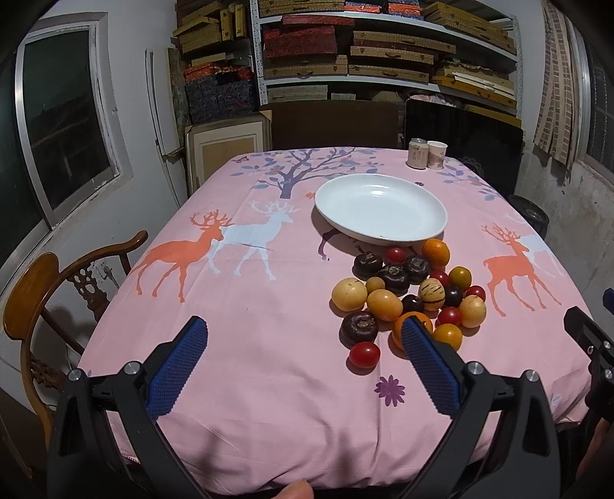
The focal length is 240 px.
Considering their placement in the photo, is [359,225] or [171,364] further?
[359,225]

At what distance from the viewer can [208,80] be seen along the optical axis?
1283 mm

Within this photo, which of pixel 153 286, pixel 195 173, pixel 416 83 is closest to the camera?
pixel 153 286

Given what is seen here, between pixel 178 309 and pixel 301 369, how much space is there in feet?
0.59

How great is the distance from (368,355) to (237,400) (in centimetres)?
13.7

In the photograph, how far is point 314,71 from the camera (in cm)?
115.6

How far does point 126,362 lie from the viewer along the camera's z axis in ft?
0.70

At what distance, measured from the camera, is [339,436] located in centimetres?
16.2

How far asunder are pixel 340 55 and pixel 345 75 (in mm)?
139

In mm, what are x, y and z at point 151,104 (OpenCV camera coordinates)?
(-991, -970, 1072)

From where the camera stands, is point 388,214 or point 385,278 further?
point 388,214

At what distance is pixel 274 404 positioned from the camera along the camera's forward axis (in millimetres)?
192

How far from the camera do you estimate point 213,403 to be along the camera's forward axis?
0.19 metres

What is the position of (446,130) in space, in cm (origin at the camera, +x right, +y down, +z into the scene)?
(90.6, -77.5, 114.9)

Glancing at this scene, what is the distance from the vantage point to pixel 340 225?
359 millimetres

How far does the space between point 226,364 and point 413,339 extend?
8.11 inches

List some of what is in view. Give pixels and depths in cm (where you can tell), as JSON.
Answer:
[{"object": "empty white plate", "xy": [382, 207], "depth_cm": 45.8}, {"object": "wooden chair", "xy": [30, 297]}]

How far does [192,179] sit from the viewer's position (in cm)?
156.6
